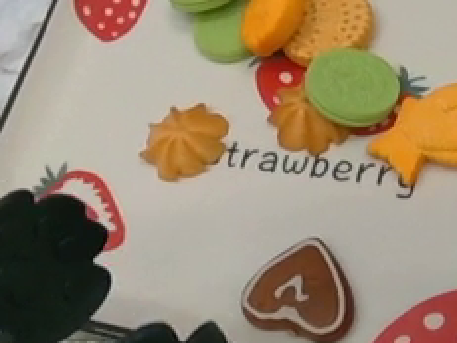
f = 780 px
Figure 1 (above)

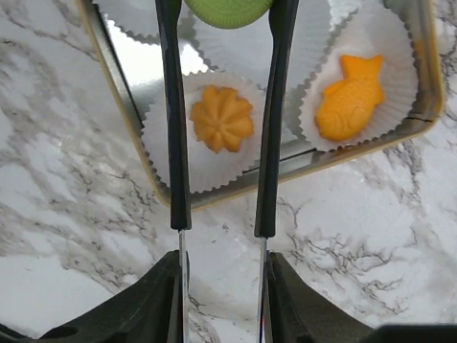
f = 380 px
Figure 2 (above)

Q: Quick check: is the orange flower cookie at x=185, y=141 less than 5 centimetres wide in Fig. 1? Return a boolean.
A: true
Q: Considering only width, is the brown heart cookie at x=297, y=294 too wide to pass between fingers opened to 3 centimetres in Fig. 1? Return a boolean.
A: true
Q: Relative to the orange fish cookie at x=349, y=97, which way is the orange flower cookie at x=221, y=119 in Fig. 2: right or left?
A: left
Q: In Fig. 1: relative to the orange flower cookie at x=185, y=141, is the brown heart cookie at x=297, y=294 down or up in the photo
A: down
